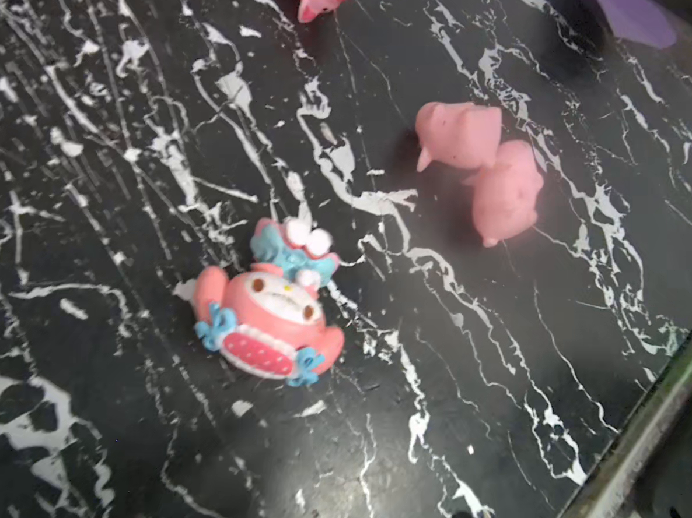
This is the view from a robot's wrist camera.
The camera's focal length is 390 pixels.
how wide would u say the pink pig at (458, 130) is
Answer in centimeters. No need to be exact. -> Approximately 4 centimeters
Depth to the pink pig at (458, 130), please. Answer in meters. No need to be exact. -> Approximately 0.19 meters
